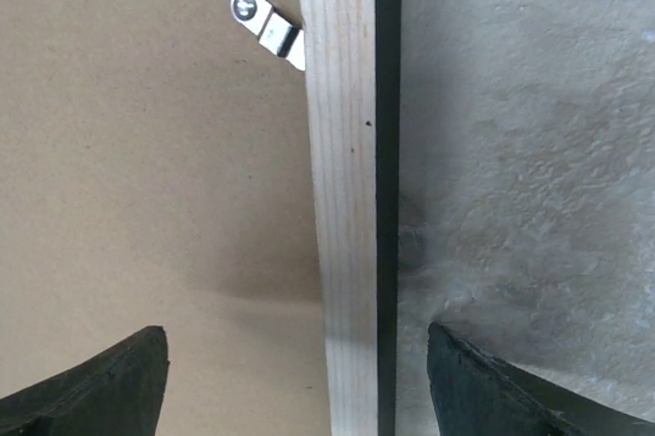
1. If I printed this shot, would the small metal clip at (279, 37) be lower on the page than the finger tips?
No.
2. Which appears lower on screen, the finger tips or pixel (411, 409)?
Pixel (411, 409).
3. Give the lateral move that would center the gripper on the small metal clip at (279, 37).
Left by 0.3 cm.
